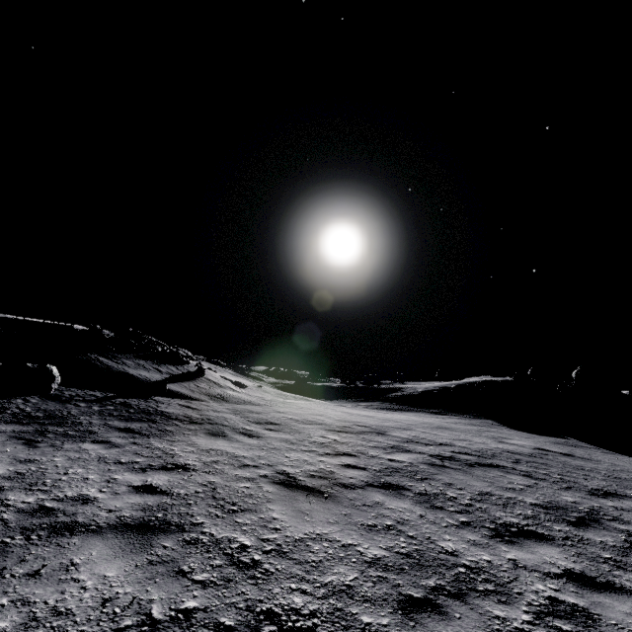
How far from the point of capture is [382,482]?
246 inches

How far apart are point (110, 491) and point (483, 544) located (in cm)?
530

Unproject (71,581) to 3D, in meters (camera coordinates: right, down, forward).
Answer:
(-2.18, 2.37, 2.82)

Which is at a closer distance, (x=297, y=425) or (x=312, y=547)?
(x=312, y=547)

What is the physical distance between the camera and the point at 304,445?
28.5 ft

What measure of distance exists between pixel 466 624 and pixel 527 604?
86cm

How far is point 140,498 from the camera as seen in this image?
451cm

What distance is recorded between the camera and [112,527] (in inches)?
146

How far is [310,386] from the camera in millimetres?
30531

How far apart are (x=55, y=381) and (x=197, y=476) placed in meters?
8.50

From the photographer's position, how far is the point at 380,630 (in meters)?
2.65

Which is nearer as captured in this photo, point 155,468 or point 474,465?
point 155,468

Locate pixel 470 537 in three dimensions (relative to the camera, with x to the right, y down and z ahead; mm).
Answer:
(2155, 3091, 4406)

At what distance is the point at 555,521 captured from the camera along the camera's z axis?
5227 millimetres

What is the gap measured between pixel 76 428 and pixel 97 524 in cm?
529

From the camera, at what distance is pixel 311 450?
8.20m

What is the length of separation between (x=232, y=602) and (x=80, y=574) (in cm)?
145

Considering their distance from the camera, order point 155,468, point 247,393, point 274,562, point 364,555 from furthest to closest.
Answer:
point 247,393 > point 155,468 > point 364,555 > point 274,562

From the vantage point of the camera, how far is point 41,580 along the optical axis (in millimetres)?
2793

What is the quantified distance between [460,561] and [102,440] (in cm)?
741

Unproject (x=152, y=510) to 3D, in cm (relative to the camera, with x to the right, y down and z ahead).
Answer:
(-218, 259, 421)

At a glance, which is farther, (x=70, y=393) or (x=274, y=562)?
(x=70, y=393)

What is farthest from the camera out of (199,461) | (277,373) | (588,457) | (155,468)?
(277,373)
